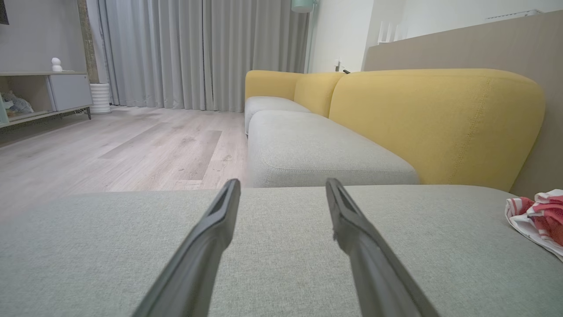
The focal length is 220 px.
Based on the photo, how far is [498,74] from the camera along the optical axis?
0.594 metres

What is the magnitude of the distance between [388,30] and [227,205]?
205.4 centimetres

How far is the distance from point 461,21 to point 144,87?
12.292 feet

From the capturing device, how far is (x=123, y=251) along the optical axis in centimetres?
23.8

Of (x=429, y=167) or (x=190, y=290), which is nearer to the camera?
(x=190, y=290)

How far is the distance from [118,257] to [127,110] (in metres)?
3.472

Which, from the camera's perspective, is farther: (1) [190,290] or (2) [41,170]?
(2) [41,170]

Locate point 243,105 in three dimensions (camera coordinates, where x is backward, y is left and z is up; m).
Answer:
(-3.513, 0.625, 1.020)

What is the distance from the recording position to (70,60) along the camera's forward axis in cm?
231.7

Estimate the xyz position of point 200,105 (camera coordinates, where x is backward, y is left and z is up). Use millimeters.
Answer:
(-3430, 1290, 1014)

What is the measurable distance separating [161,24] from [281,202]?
146.61 inches

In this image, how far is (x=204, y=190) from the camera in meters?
0.420

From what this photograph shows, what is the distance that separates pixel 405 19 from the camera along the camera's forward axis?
1.618m

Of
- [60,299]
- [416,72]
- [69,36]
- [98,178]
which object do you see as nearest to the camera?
[60,299]

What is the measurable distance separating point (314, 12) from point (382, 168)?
125.60 inches

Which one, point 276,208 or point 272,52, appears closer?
point 276,208

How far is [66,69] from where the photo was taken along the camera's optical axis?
227.0cm

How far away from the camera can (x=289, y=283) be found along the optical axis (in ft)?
0.702

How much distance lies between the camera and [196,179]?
3.985 ft

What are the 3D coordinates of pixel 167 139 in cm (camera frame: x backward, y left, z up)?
(-186.0, 98.9, 24.7)

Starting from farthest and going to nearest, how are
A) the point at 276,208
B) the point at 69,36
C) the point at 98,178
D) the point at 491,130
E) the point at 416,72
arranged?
1. the point at 69,36
2. the point at 98,178
3. the point at 416,72
4. the point at 491,130
5. the point at 276,208

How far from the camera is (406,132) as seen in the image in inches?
33.17

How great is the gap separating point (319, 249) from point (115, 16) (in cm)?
409.7
